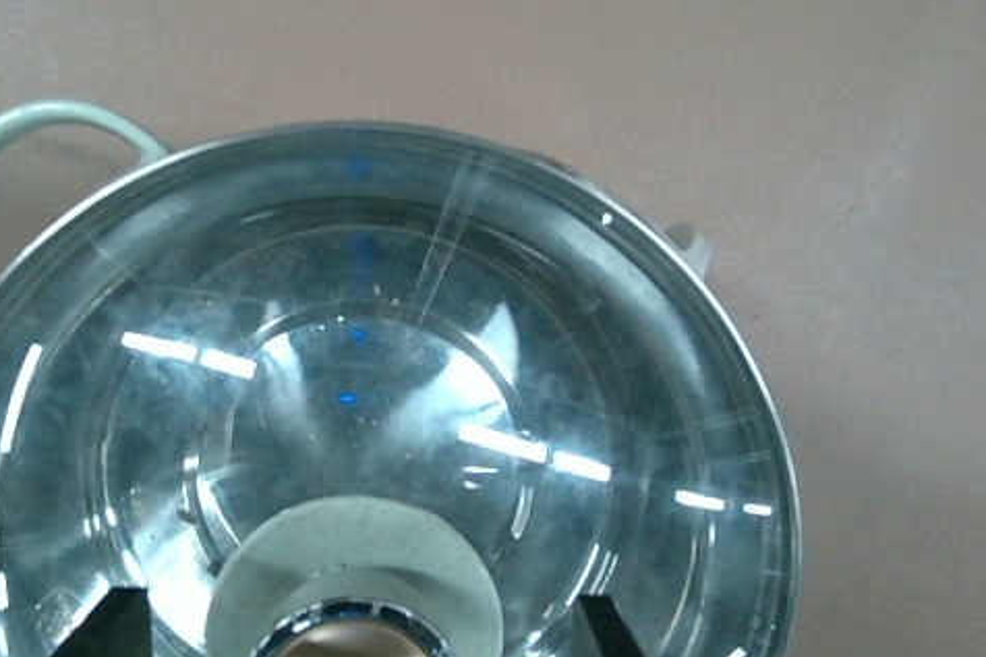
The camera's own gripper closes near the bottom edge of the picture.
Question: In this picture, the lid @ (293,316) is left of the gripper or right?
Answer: left

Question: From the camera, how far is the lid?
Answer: 28.6 cm

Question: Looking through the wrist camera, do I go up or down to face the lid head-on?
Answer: up

